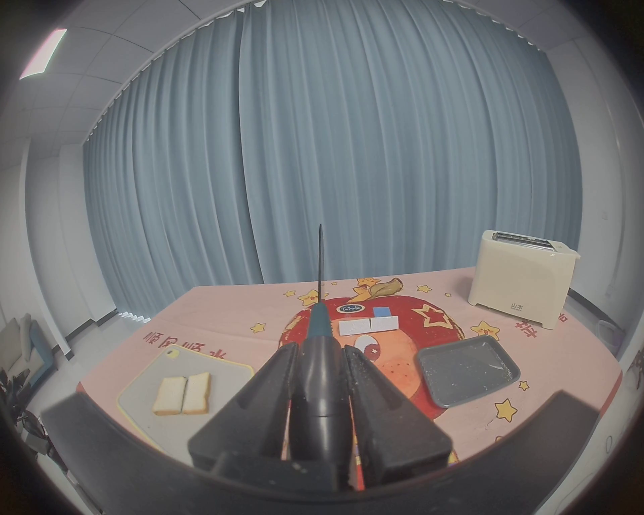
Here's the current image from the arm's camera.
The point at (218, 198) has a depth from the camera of 1.005 metres.
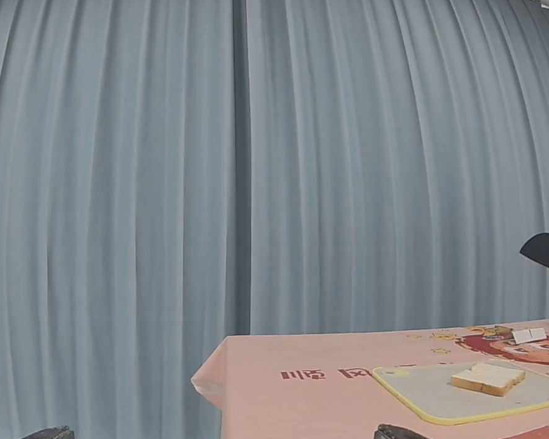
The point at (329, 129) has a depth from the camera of 1.442 metres.
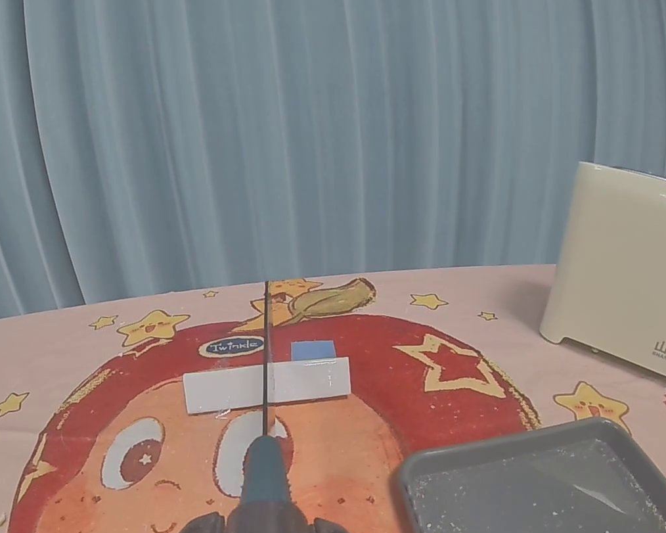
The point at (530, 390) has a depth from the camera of 0.233 metres.
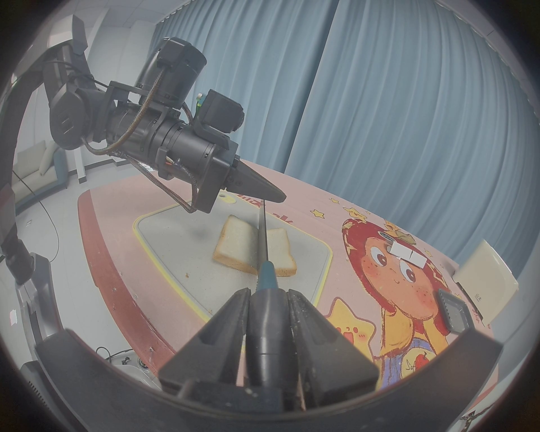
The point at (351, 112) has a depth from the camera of 0.748 metres.
